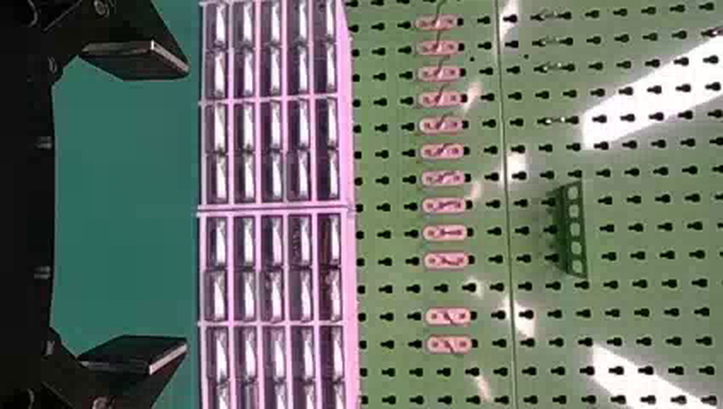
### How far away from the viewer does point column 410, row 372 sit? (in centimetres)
Roughly 65.8 cm

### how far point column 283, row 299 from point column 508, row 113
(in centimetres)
Roughly 51.0 cm

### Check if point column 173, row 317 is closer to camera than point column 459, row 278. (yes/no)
Yes

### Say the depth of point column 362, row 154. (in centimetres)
Roughly 68.7 cm

